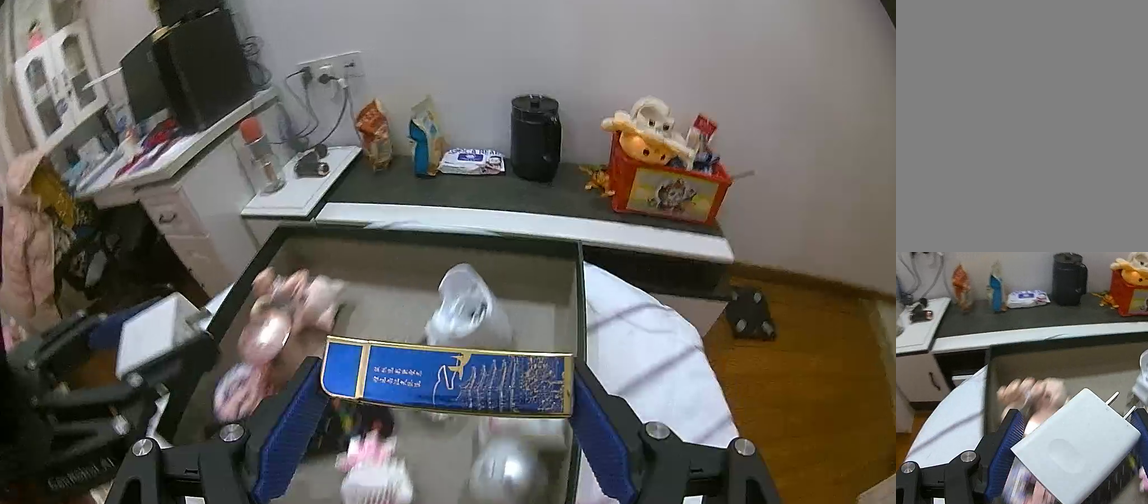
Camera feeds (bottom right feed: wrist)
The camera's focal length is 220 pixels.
Work out how far the low cabinet seen at (1059, 321) is from the camera's viewpoint. I need it in millimeters. Return JSON.
=> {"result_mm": 881}
Figure out whether the open box seen at (1080, 350) or the black jug seen at (1069, 279) is nearer the camera. Return JSON.
=> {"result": "open box"}
Would you say the white plug charger seen at (1076, 447) lies more than 130 mm from where the camera is? Return JSON.
=> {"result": false}
The point at (1125, 442) is how far from the camera? I need it in millimeters. Return JSON.
=> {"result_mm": 90}
Could you estimate how far the red toy box seen at (1147, 296) is from the camera? I need it in millimeters. Return JSON.
=> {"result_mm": 790}
Who is nearer to the camera, the point at (1004, 406) or the point at (963, 292)? Return JSON.
=> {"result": "point at (1004, 406)"}
